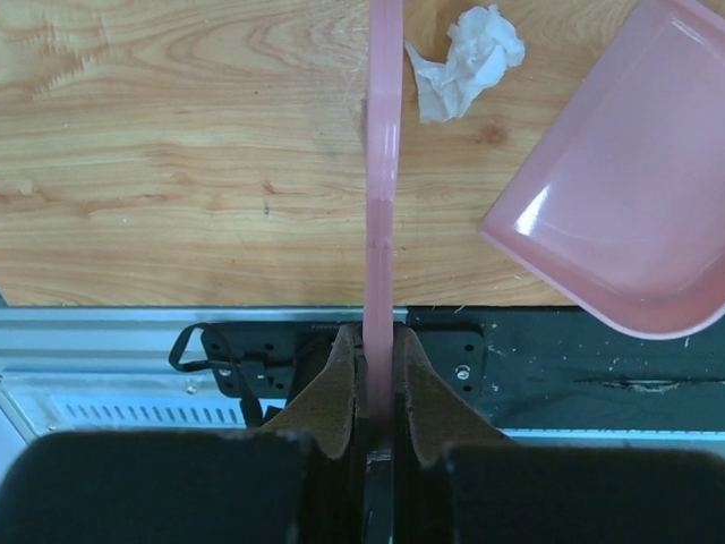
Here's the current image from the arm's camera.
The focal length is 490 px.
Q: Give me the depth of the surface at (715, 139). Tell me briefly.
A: The camera sees the surface at (715, 139) at a depth of 234 mm.
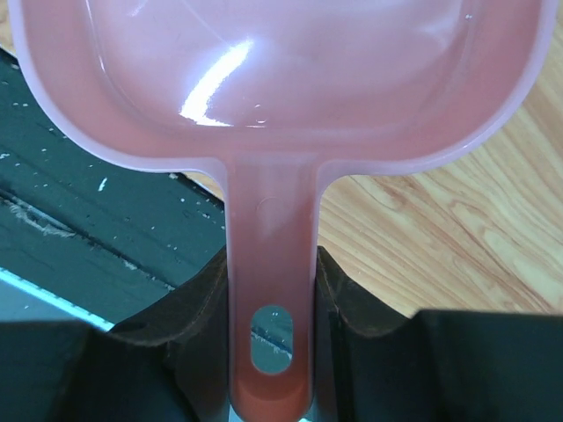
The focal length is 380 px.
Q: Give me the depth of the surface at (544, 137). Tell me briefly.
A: The camera sees the surface at (544, 137) at a depth of 164 mm.
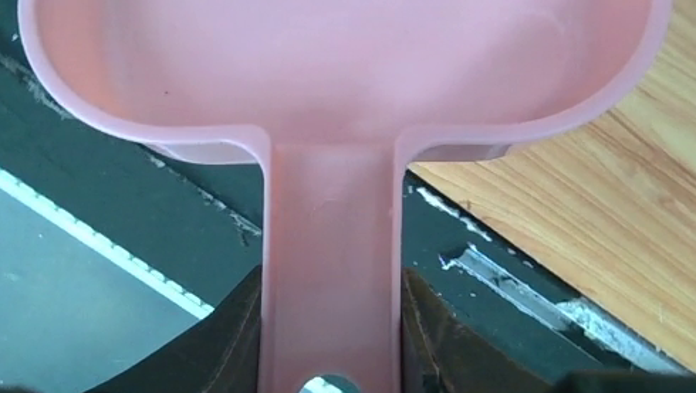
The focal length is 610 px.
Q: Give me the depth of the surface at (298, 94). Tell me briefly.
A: The camera sees the surface at (298, 94) at a depth of 136 mm.
